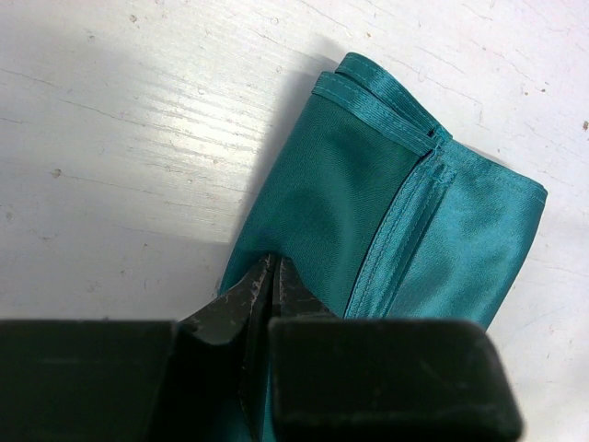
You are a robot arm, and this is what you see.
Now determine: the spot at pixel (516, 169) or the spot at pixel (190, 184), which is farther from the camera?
the spot at pixel (516, 169)

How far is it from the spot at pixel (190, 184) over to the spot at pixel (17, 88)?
5.7cm

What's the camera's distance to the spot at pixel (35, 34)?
10.2cm

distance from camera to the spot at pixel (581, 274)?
27.9cm

